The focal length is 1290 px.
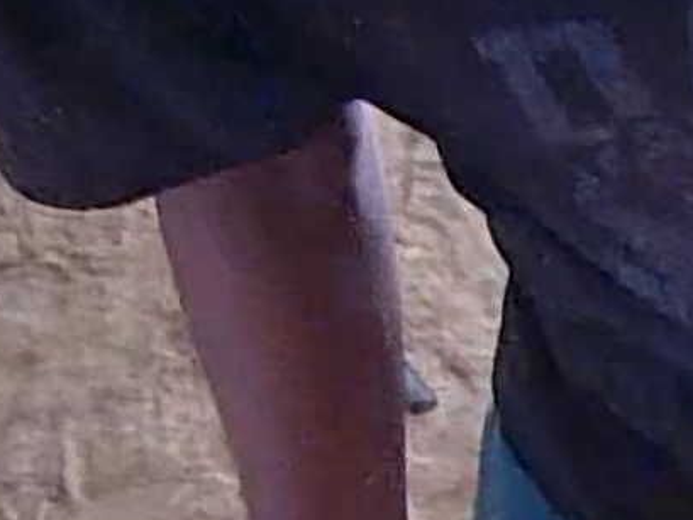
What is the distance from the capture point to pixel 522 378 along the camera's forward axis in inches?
21.73

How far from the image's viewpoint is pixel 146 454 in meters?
1.404

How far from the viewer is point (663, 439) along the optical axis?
476 mm

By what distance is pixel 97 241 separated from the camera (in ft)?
4.939

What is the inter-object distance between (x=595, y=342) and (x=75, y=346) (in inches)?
42.50

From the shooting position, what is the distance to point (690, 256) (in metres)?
0.349

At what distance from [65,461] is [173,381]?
143mm

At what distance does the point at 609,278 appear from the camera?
0.395m

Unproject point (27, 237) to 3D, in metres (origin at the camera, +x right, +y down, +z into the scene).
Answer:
(-0.375, -0.026, 1.529)

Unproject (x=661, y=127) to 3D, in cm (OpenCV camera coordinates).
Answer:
(7.2, -3.0, 29.3)

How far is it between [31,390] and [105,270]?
0.160 m

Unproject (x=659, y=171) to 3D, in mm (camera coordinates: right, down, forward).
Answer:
(77, -22, 312)

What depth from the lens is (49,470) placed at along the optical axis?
1.406m

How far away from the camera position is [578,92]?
0.947 ft

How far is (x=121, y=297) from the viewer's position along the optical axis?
1476mm
